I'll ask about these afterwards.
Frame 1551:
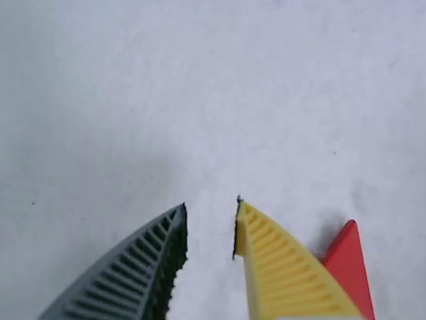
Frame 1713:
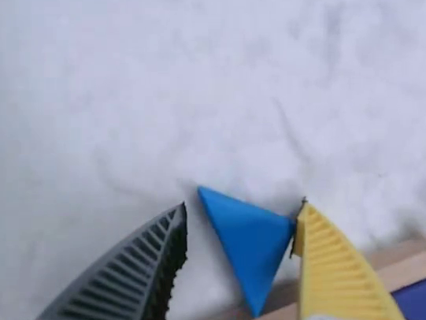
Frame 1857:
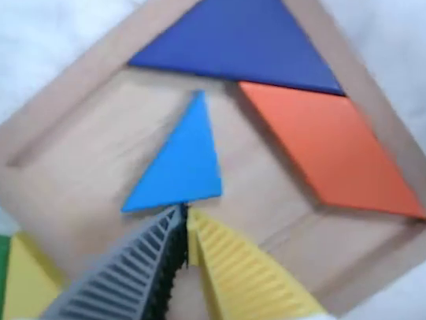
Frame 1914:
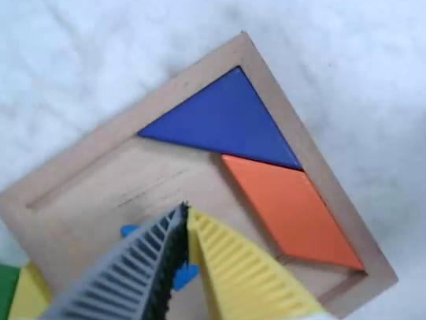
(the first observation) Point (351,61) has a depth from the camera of 0.186 m.
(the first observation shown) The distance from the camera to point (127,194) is 0.168 m.
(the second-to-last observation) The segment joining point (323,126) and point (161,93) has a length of 0.053 m.
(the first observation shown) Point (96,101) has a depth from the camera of 0.177 m.
